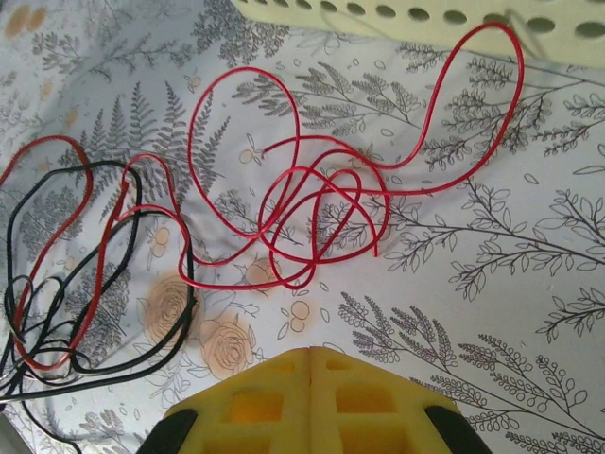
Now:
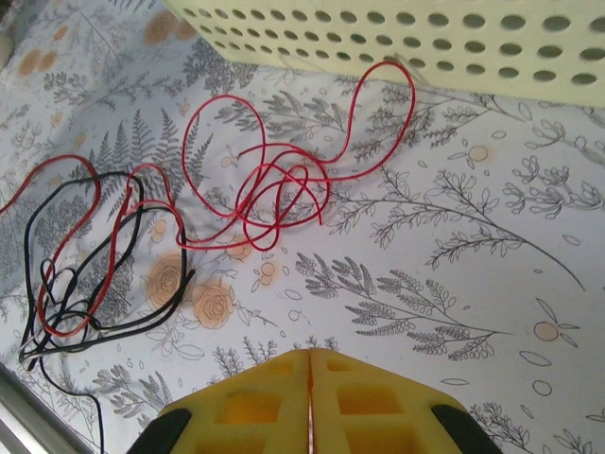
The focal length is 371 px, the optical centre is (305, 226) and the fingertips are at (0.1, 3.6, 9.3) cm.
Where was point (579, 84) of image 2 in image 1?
out of view
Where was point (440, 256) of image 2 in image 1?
[560, 323]
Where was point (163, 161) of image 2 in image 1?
[166, 150]
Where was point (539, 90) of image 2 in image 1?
out of view
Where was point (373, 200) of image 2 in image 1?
[454, 228]
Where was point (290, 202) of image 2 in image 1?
[332, 219]
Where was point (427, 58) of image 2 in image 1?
[561, 17]
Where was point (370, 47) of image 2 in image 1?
[463, 2]
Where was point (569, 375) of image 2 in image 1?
out of view
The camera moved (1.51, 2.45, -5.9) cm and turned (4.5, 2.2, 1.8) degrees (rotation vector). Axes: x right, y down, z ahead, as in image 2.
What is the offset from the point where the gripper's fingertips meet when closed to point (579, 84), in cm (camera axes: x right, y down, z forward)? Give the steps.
Same point in image 1: out of view, so can't triangulate
Depth by eye ≈ 15.9 cm
Right of the camera ≈ 12.0 cm
Down from the camera ≈ -6.2 cm
Offset = (right, down, depth) − fingertips = (12.0, -6.2, 15.9) − (0.1, 3.6, 9.3) = (11.9, -9.8, 6.6) cm
Between the fingers? no
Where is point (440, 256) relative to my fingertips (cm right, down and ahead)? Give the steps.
Same point in image 1: (560, 323)
Lens distortion: small
With the camera's turn undone = (560, 323) rotated by (-4.5, -2.2, -1.8) degrees = (548, 344)
Shift in x = 548 − 440 = 108 px
Pixels from centre = 548 − 305 = 243 px
Depth = (focal length × move right − pixels from centre × move ahead) ÷ shift = (371 × 1.51 − 243 × (-5.9)) ÷ 108 = (560.21 − (-1433.7)) ÷ 108 = 1993.91 ÷ 108 = 18.5 cm
Right of the camera = (x − centre x) × depth ÷ focal length = (440 − 305) × 18.5 ÷ 371 = 6.7 cm
Down from the camera = (y − centre y) × depth ÷ focal length = (256 − 226) × 18.5 ÷ 371 = 1.5 cm
Offset = (right, down, depth) − fingertips = (6.7, 1.5, 18.5) − (0.1, 3.6, 9.3) = (6.6, -2.1, 9.2) cm
Between the fingers? no
